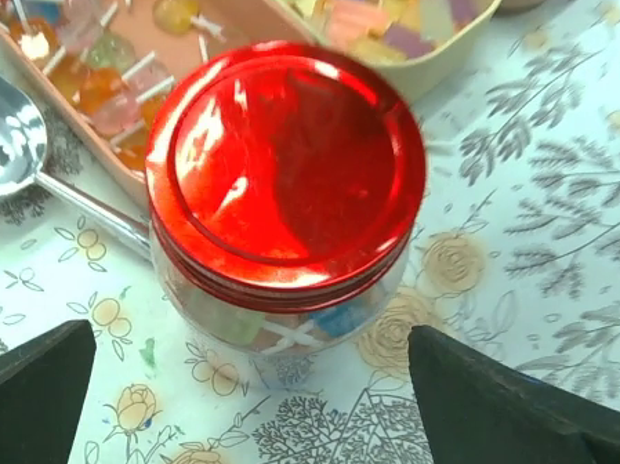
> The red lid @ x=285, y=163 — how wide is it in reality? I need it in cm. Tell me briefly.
Roughly 6.0 cm.
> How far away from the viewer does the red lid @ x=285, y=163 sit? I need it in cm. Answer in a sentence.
It's 11.7 cm away.
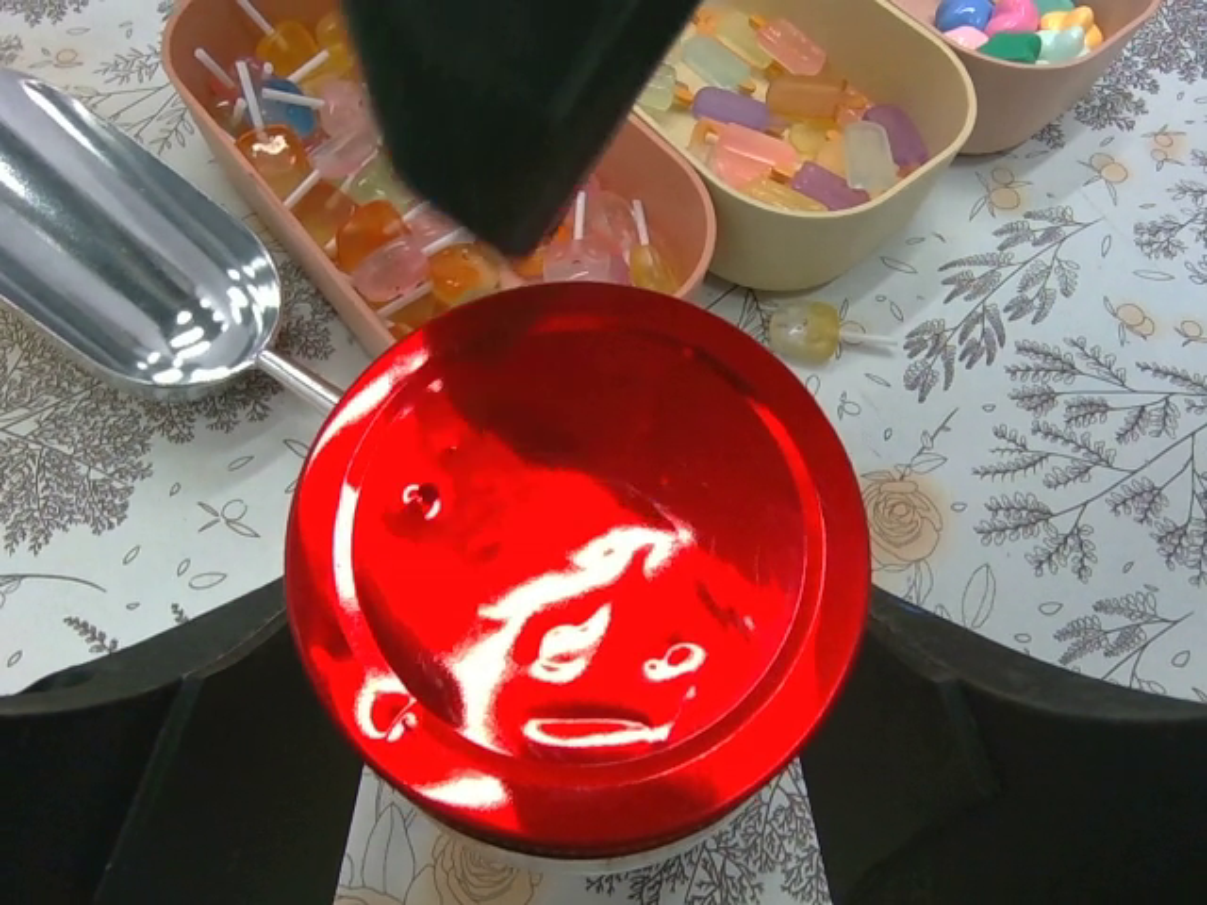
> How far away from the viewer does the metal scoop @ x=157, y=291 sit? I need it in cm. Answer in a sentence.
It's 21.5 cm away.
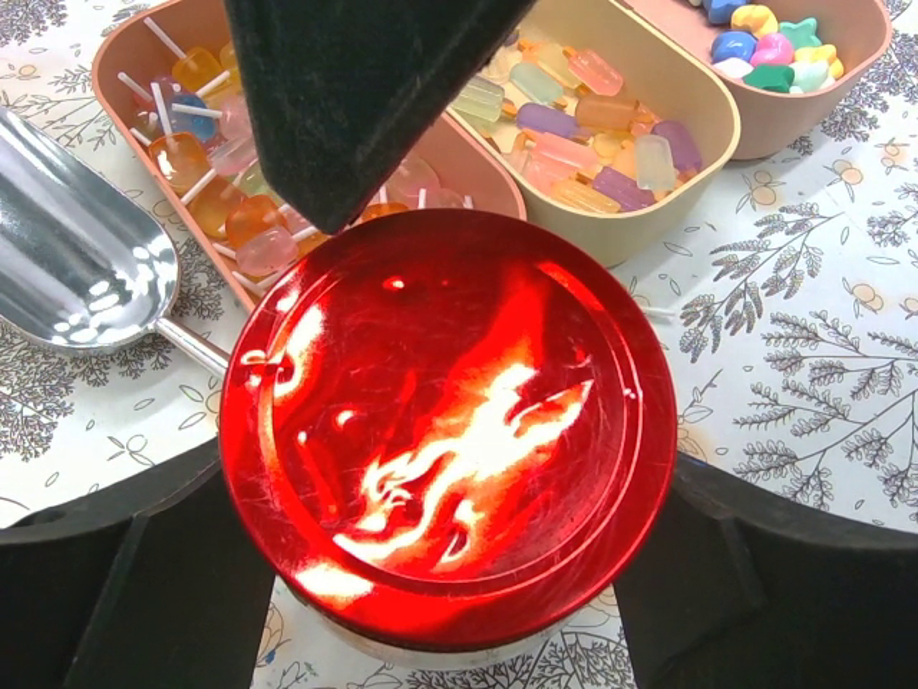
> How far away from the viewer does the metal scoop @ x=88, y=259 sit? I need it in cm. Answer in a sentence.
It's 20.5 cm away.
